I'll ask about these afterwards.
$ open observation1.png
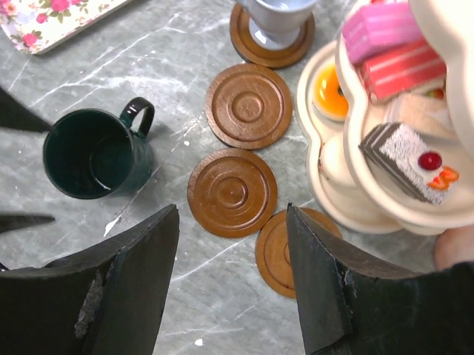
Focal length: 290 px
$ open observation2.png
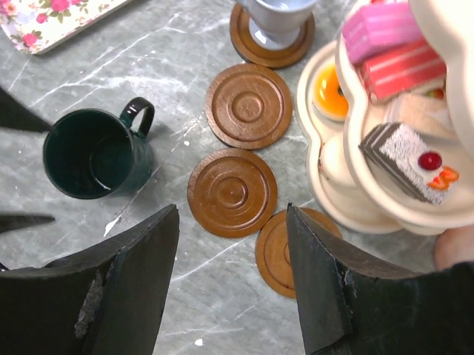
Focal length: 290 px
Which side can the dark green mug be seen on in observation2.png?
Left

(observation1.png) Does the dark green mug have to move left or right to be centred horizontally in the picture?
Right

